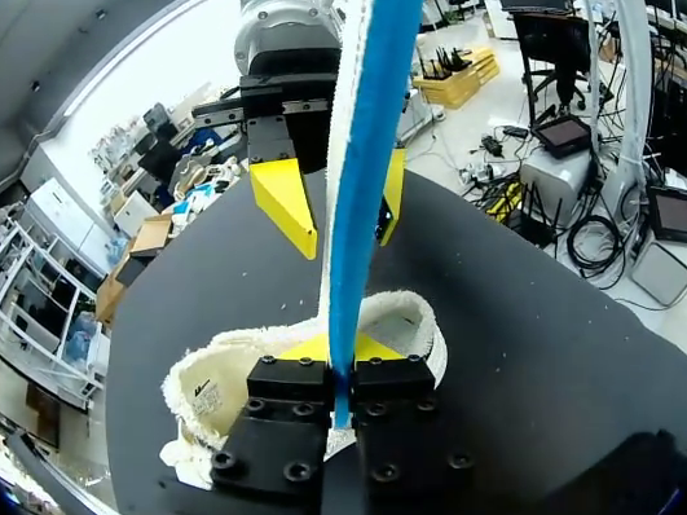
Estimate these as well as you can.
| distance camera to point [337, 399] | 10.2 centimeters |
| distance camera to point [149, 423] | 25.4 centimeters |
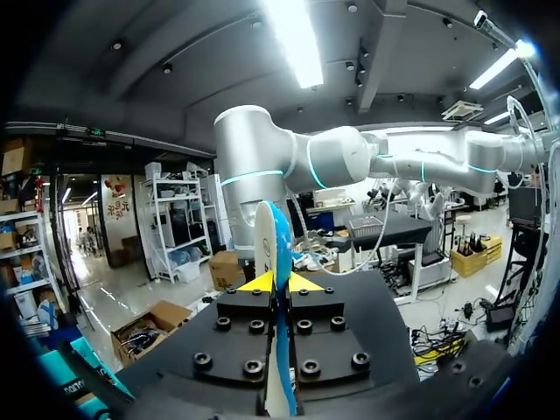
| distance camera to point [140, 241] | 255.7 centimeters |
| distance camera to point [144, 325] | 96.9 centimeters |
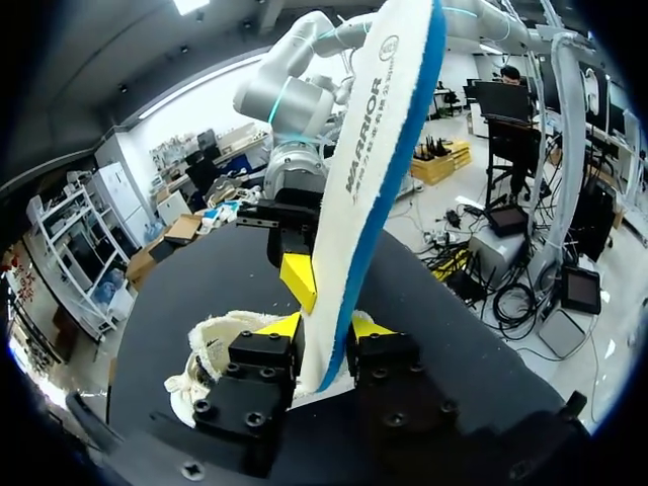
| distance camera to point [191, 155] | 263.1 centimeters |
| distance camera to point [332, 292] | 9.8 centimeters |
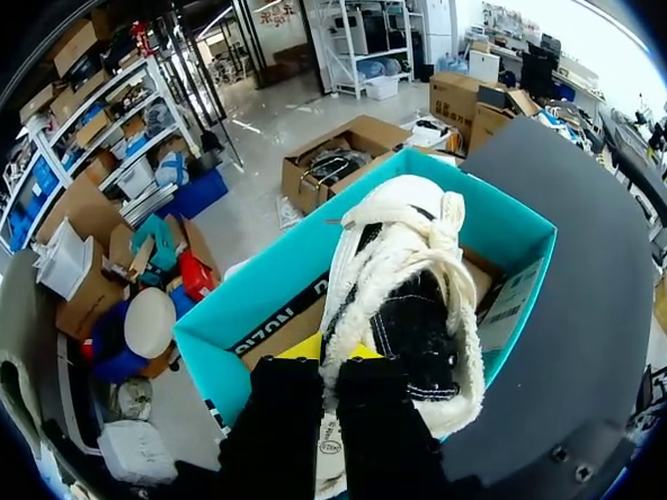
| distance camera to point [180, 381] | 98.9 centimeters |
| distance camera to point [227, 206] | 174.9 centimeters |
